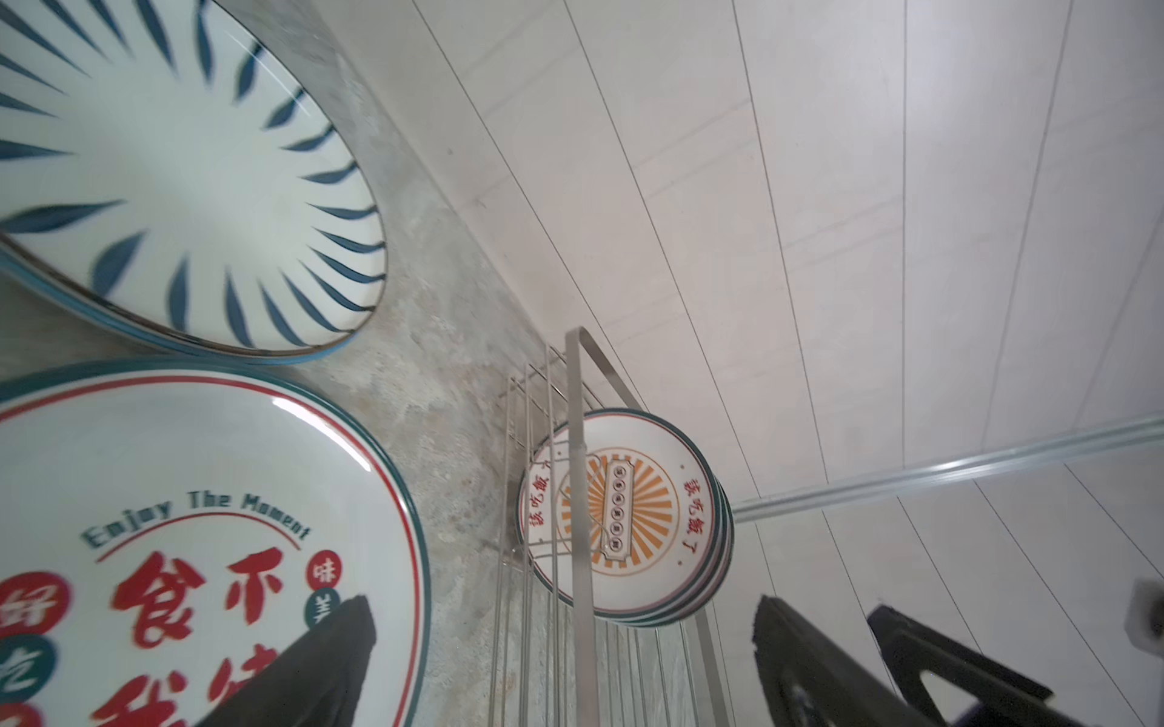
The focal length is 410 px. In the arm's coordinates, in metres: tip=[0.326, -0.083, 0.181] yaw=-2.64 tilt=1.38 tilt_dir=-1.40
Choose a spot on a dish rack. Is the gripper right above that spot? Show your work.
Dish rack: pixel (592, 677)
Spot straight below the gripper: (198, 683)
Error right in the picture ≈ 0.148 m
Error up in the picture ≈ 0.012 m
Picture right, in the arm's axes = (cos(yaw), sin(yaw)) = (cos(-2.64), sin(-2.64)) = (-0.877, -0.481)
Picture up, in the arm's axes = (-sin(yaw), cos(yaw)) = (0.481, -0.877)
Move = error right × picture right + error up × picture up = 0.148 × (-0.877, -0.481) + 0.012 × (0.481, -0.877) = (-0.124, -0.082) m
Goal = tip + move = (0.326, -0.083) + (-0.124, -0.082) = (0.202, -0.165) m
Distance to move = √((-0.124)² + (-0.082)²) = 0.149 m
Lined up (within 0.02 m)? 0.149 ≥ 0.02, so no
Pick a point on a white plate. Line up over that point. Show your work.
White plate: pixel (640, 584)
Spot straight below the gripper: (198, 683)
Error right in the picture ≈ 0.242 m
Error up in the picture ≈ 0.081 m
Picture right, in the arm's axes = (cos(yaw), sin(yaw)) = (cos(-2.64), sin(-2.64)) = (-0.877, -0.481)
Picture up, in the arm's axes = (-sin(yaw), cos(yaw)) = (0.481, -0.877)
Move = error right × picture right + error up × picture up = 0.242 × (-0.877, -0.481) + 0.081 × (0.481, -0.877) = (-0.173, -0.187) m
Goal = tip + move = (0.326, -0.083) + (-0.173, -0.187) = (0.153, -0.270) m
Distance to move = √((-0.173)² + (-0.187)²) = 0.255 m
Already lined up (within 0.02 m)? 0.255 ≥ 0.02, so no
